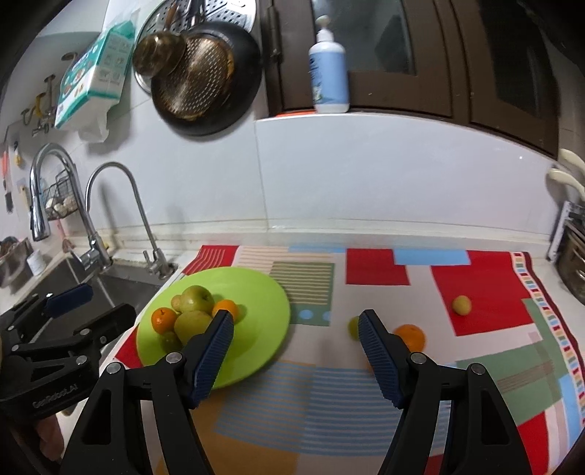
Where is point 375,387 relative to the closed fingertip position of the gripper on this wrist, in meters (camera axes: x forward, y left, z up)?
(0.065, -0.082, -0.105)

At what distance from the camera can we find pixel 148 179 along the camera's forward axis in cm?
42.5

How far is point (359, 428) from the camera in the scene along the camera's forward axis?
157mm

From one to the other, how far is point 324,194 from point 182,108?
0.298 metres

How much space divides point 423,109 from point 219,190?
17.06 inches

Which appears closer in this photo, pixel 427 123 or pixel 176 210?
pixel 427 123

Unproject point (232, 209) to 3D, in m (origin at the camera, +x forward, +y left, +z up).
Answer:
(0.432, 0.127, 0.084)

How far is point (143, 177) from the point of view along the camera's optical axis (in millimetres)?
423

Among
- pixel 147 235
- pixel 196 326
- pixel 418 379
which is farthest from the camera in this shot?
pixel 147 235

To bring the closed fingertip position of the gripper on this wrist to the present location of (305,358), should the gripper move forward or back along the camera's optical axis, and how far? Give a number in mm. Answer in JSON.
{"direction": "forward", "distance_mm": 107}

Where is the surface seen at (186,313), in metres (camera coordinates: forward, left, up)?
(0.239, 0.130, -0.074)

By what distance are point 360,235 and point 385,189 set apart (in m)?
0.095

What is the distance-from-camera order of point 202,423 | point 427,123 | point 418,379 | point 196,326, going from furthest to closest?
point 427,123 → point 196,326 → point 202,423 → point 418,379

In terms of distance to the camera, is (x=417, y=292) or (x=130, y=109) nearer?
(x=417, y=292)

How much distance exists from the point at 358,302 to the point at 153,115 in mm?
531

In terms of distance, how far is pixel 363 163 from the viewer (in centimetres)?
34.2

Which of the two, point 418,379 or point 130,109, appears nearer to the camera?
point 418,379

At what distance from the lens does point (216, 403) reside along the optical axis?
0.188 m

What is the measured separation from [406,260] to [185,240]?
0.467 metres

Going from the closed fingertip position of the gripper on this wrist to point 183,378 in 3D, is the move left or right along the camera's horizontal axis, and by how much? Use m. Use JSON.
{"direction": "left", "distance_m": 0.042}

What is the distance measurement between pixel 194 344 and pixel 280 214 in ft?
1.162

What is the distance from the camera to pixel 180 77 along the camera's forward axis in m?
0.256

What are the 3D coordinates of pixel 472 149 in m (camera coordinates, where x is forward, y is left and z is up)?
(0.277, -0.313, 0.181)

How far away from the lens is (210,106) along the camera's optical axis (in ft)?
0.949

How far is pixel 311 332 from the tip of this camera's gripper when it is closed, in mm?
156

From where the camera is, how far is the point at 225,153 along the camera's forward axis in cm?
37.1

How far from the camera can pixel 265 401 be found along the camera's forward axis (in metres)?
0.192
